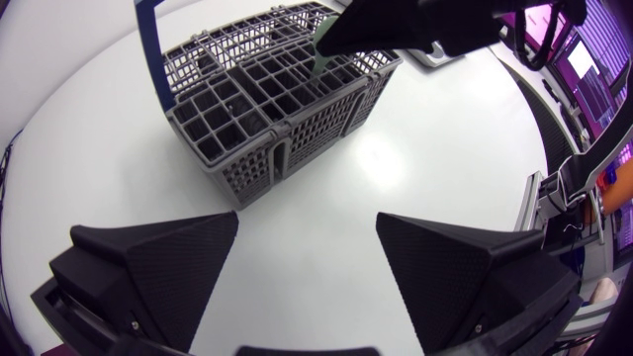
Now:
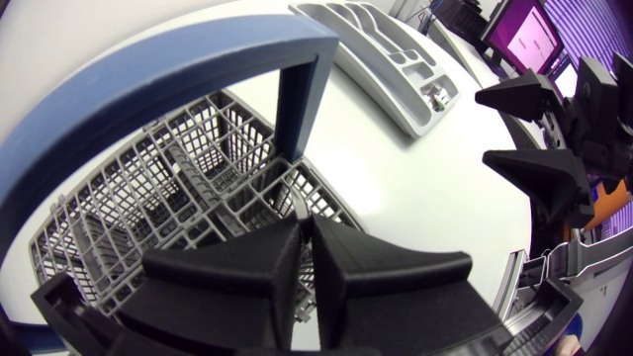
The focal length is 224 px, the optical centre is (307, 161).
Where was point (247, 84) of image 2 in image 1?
hidden
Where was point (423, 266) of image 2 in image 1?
on the gripper
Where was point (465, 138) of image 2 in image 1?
[476, 80]
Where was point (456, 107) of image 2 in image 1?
[468, 60]
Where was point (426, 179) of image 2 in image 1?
[444, 95]
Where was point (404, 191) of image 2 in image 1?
[427, 98]
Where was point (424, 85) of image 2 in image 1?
hidden
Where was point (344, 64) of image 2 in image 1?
hidden
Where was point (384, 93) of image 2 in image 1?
hidden
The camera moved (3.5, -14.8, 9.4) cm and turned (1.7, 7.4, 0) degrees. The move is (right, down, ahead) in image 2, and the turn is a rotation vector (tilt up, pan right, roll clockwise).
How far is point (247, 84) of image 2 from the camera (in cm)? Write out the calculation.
In image 1: hidden, so can't triangulate
Estimated depth ~ 31.6 cm
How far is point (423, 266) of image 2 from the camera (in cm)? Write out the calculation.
In image 1: it moves with the camera, so can't triangulate
Estimated depth ~ 3.5 cm
